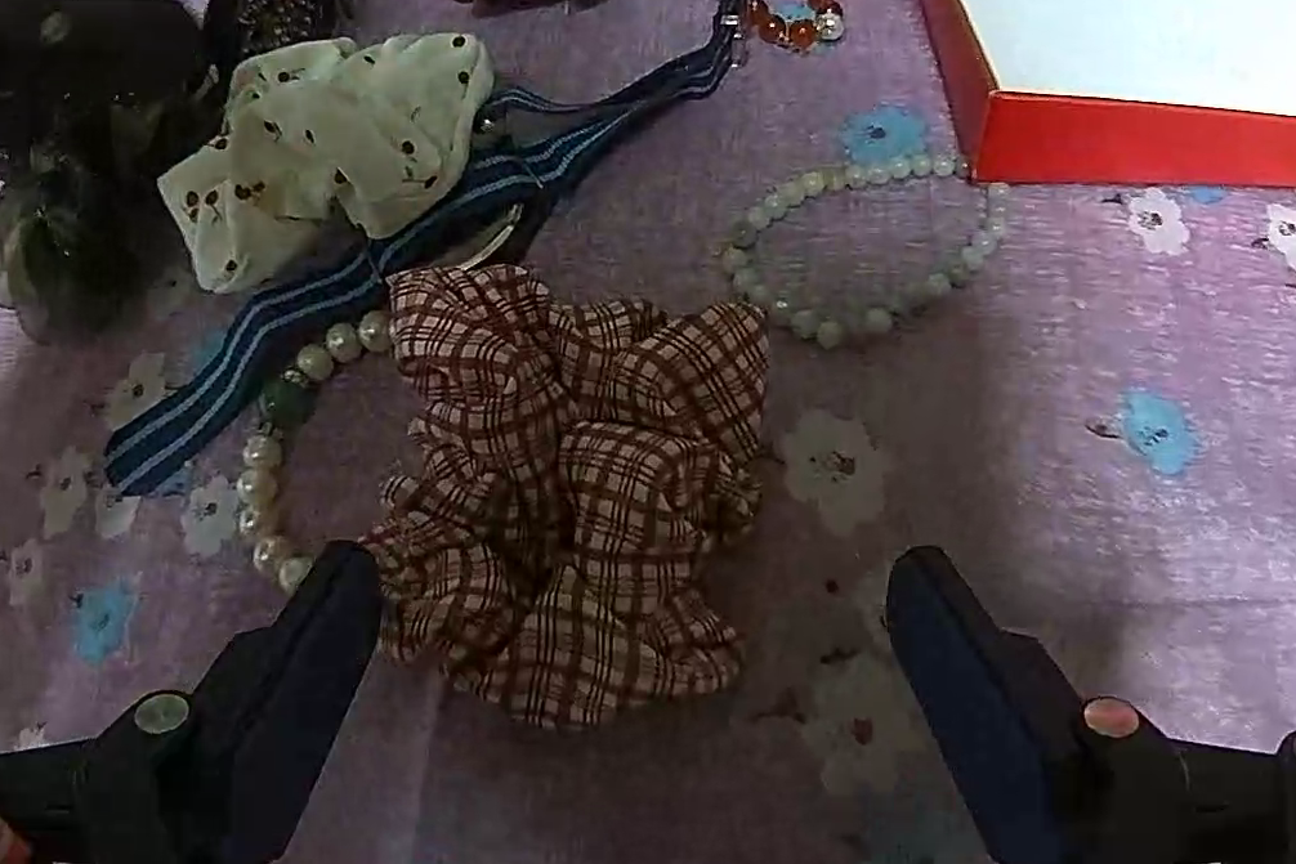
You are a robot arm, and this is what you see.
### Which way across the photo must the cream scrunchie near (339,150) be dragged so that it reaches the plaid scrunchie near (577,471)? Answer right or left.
Right

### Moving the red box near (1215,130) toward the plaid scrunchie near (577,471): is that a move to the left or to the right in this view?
Left

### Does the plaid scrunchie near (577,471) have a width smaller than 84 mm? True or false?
True

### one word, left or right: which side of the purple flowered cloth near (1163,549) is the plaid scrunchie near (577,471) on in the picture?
Left

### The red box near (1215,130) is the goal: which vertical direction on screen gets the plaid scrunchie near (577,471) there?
Up

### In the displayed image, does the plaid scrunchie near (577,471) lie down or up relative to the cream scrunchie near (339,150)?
Down

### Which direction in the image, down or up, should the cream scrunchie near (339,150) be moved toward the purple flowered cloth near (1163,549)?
Down

